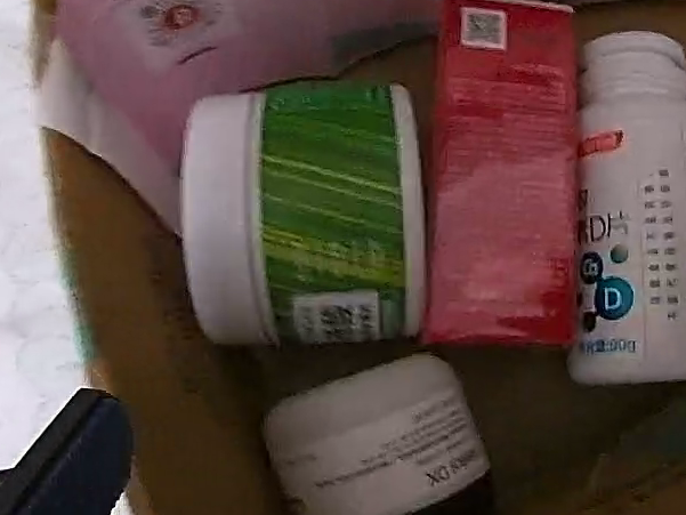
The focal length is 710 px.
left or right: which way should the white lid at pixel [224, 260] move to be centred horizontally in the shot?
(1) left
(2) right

2

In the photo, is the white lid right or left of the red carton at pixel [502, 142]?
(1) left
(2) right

1

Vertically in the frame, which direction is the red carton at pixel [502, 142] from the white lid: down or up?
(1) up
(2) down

1

